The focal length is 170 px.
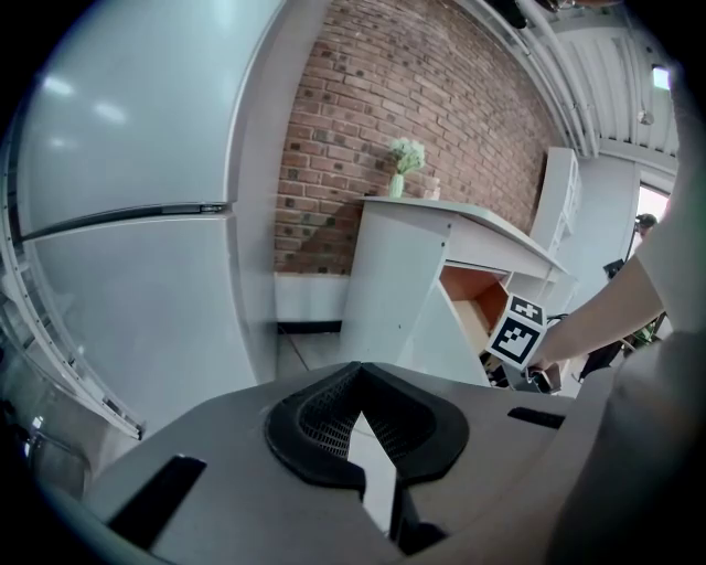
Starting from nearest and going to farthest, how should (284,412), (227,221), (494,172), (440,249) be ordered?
(284,412), (227,221), (440,249), (494,172)

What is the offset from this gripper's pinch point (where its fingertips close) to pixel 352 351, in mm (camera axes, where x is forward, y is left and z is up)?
(578, 31, -245)

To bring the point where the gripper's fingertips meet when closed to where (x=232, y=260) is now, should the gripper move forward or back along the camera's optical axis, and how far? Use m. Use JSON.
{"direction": "forward", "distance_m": 0.030}

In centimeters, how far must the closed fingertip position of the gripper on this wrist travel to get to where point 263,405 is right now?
7.4

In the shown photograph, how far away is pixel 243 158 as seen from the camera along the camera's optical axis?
131 mm

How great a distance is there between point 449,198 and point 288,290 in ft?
3.307

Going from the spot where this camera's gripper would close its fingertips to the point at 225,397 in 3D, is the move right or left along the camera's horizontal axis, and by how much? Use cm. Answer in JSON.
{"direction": "left", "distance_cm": 6.3}

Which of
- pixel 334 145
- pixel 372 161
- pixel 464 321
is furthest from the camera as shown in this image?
pixel 372 161

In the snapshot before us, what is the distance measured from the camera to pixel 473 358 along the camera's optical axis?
20.8 centimetres

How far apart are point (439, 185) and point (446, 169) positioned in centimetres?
10.3

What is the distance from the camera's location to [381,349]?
45.0cm

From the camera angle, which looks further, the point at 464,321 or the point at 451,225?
the point at 464,321

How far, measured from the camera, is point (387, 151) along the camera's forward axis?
2.067 ft

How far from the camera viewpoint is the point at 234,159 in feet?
0.347

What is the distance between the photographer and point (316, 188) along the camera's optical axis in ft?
2.061

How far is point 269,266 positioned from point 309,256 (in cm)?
25.0

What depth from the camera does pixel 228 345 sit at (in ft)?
0.552

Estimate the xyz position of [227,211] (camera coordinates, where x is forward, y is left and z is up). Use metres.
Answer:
(0.123, 0.119, 0.065)

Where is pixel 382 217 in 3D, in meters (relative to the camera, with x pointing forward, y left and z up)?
(0.472, -0.072, 0.191)

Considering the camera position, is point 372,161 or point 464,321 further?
point 372,161

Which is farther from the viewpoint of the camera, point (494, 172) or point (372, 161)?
point (494, 172)

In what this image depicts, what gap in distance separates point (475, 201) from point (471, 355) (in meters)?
1.101

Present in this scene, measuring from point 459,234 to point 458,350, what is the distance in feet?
0.630

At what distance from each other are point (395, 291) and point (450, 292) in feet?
0.464

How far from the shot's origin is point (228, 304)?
0.147 meters

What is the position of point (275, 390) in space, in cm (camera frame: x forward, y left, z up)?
(6.4, 3.8, -4.9)

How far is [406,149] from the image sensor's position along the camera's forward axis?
552mm
